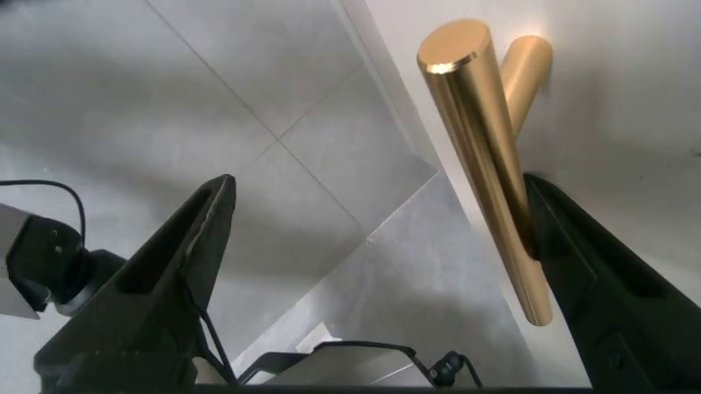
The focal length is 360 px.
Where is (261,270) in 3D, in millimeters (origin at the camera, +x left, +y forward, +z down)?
(193, 787, 167)

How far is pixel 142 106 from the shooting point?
1.624 feet

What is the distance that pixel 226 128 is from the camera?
22.20 inches

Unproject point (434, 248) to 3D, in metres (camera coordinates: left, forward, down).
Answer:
(-0.189, 0.792, 0.120)

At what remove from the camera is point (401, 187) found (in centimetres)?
82.1

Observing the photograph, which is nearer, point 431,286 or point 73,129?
point 73,129

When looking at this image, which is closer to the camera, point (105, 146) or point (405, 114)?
point (105, 146)

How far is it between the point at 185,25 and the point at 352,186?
16.47 inches

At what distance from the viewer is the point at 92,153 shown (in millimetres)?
507

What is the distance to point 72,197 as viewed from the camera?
0.532 m

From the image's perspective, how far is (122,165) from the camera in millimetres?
533

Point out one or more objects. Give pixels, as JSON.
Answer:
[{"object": "handle", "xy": [482, 164]}]

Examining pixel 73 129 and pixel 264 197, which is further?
pixel 264 197

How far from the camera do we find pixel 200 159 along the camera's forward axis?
1.892ft

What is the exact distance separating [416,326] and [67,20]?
737 millimetres

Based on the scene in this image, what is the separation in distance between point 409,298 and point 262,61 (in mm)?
548

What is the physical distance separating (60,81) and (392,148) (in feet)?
1.775

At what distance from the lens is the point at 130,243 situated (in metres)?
0.616
